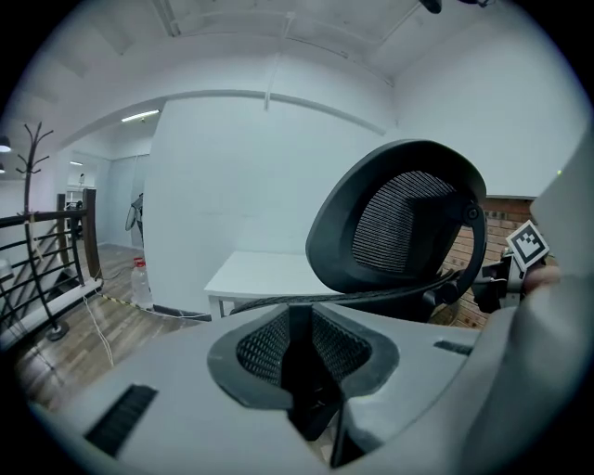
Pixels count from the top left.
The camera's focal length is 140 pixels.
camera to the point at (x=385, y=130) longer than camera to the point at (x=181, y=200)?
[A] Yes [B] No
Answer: [A] Yes
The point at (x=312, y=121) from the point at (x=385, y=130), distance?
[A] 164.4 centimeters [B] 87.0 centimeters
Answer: [B] 87.0 centimeters
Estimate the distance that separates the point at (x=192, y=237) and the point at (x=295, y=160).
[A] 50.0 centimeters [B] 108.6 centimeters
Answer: [B] 108.6 centimeters
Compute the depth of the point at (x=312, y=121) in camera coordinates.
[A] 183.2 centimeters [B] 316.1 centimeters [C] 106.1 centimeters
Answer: [C] 106.1 centimeters
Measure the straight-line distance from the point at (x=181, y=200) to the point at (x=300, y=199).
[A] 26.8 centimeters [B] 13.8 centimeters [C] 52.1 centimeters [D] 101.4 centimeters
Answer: [D] 101.4 centimeters
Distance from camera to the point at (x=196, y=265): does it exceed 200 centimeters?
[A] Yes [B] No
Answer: [B] No
